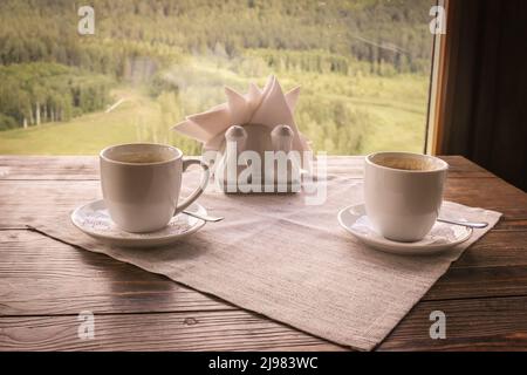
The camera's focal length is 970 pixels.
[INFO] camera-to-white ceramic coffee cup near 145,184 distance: 100.0 centimeters.
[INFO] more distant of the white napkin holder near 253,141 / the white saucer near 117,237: The white napkin holder.
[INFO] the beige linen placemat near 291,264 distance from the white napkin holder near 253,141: 30.0 centimeters.
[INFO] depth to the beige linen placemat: 97.3 centimeters.
